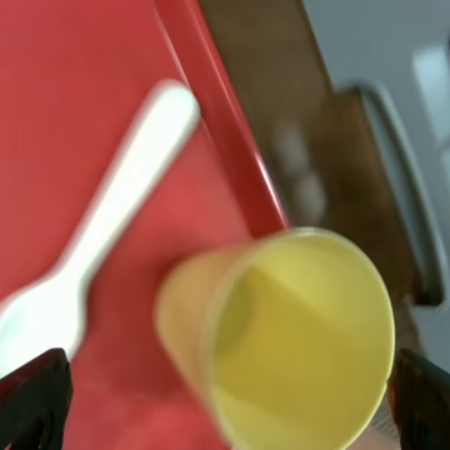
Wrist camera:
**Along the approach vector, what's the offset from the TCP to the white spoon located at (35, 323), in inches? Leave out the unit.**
2.2

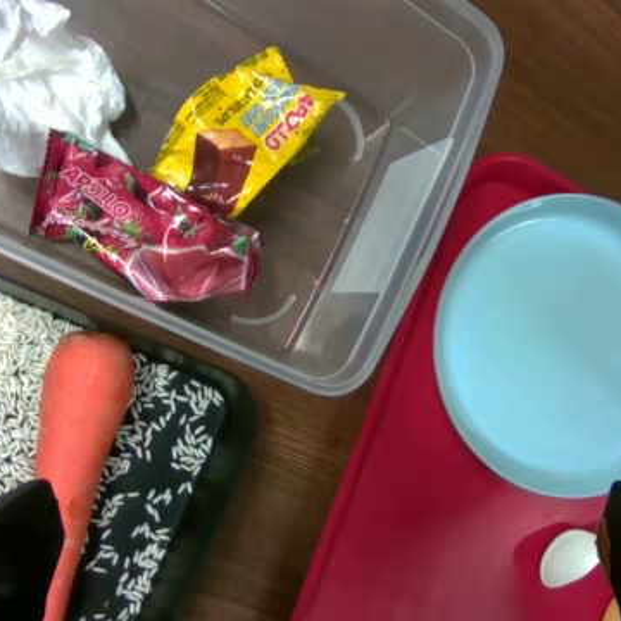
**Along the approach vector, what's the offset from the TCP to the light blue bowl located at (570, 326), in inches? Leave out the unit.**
10.3

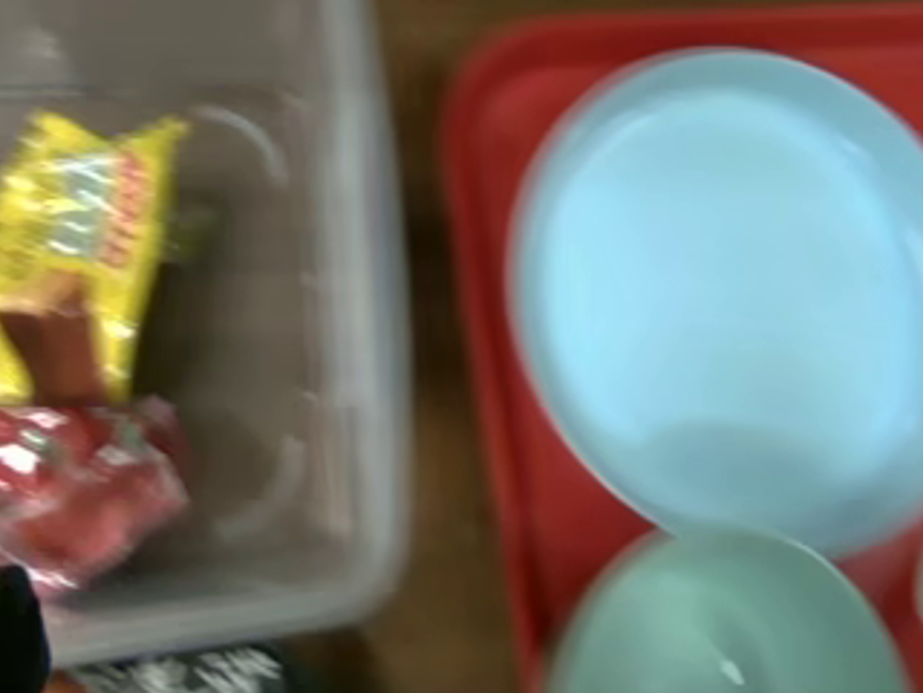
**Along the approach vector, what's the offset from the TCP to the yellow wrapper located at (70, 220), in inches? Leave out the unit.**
7.3

